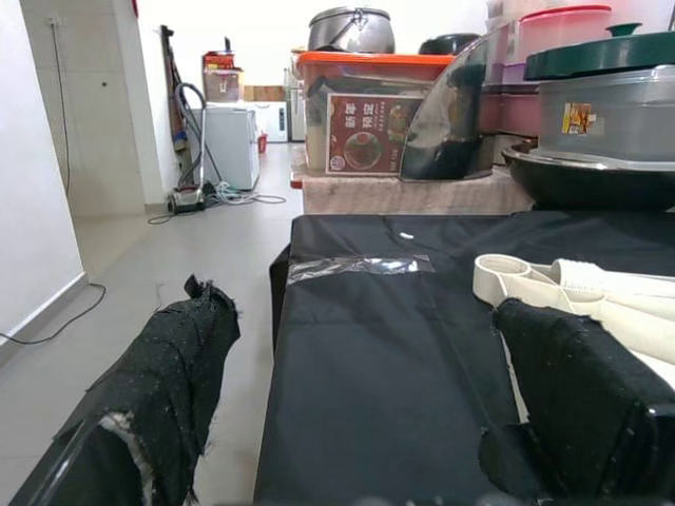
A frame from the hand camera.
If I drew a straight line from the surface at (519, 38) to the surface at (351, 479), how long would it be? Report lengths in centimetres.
107.1
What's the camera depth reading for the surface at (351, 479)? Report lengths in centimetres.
21.6
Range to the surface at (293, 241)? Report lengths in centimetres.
54.8
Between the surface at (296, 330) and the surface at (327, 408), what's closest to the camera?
surface at (327, 408)
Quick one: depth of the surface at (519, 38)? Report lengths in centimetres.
99.1
